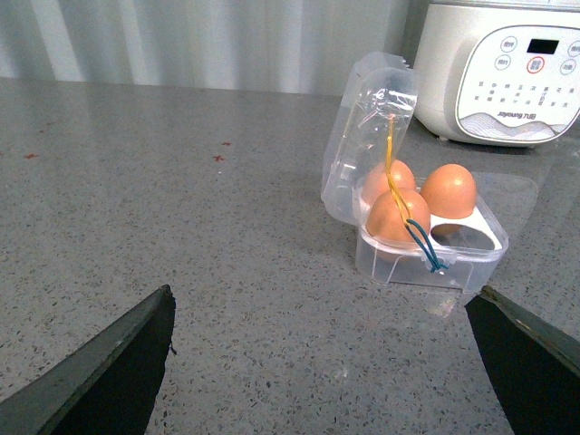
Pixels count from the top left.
1. the spot at x=72, y=242 or the spot at x=280, y=144 nearer to camera
spot at x=72, y=242
2. As seen in the photo, which lies farther from the camera: the spot at x=37, y=163 or the spot at x=381, y=341?
spot at x=37, y=163
3. How far is the box at x=471, y=257 from me, looking through this camera? Measure in centimetres. Number only.
22.9
4. Compare the spot at x=308, y=146 with the spot at x=25, y=362: which one is closer to the camera?
spot at x=25, y=362
5. the camera and the spot at x=229, y=249 less than 61 cm apart?
yes
